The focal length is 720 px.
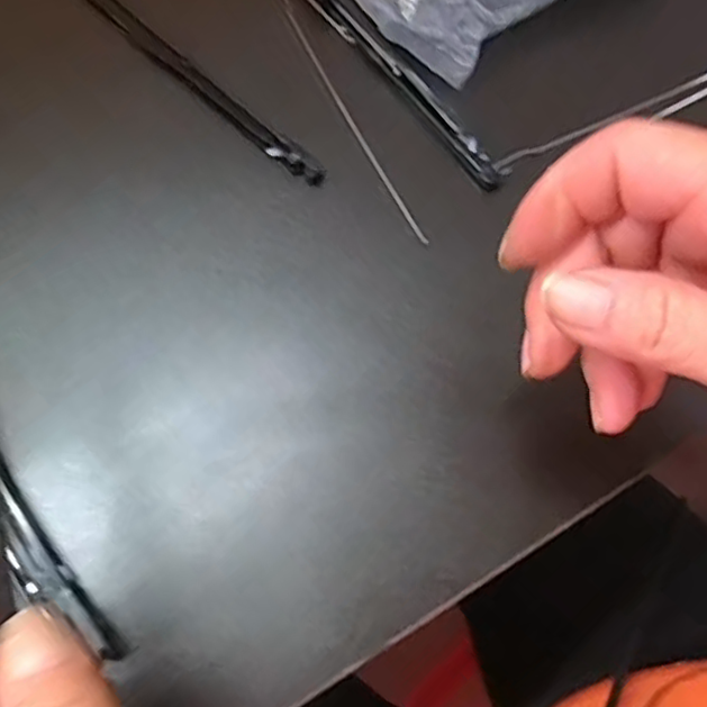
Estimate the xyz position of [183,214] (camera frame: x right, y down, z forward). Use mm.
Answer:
(-72, -59, 307)

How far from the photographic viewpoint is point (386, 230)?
30.8cm

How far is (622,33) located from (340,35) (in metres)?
0.208

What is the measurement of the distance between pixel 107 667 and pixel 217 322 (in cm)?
12.9

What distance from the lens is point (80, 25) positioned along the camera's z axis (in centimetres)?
34.7

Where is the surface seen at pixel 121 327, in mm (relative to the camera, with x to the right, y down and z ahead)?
(-91, -10, 286)

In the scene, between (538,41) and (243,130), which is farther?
(538,41)

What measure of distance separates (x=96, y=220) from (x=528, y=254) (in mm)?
187

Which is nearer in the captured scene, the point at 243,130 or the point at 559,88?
the point at 243,130

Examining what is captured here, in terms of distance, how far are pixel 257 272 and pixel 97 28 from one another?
0.511ft

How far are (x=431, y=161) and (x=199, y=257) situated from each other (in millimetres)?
111

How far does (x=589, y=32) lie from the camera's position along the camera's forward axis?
0.463 m

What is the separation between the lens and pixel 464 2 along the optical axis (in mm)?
307

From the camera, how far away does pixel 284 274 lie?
0.980 ft

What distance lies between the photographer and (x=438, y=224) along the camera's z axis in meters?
0.310

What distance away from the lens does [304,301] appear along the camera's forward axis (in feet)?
0.972

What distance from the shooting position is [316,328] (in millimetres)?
294

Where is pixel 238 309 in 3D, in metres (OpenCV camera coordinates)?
(-0.046, -0.018, 0.293)

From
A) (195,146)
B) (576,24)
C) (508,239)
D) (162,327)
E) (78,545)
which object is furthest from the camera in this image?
(576,24)

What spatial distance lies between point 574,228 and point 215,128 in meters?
0.189

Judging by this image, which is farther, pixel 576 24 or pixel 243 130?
pixel 576 24

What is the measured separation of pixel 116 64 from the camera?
1.104 feet

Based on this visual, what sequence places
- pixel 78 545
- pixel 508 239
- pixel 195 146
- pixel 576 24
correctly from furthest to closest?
pixel 576 24
pixel 195 146
pixel 78 545
pixel 508 239
